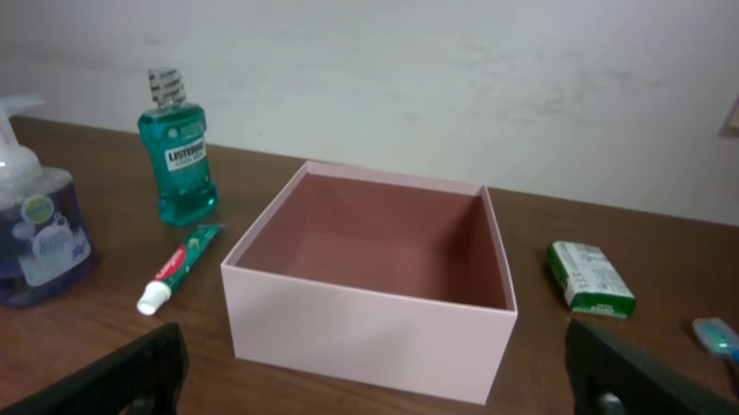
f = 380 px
1. What's the z-distance of the toothpaste tube seen at (x=168, y=280) from the camera (m)?
0.338
2. Compute the distance between the fingertips and the teal mouthwash bottle. Give it in m.
0.390
3. Which way must you shift to be aligned with the toothpaste tube seen at (x=168, y=280): left or right?
left
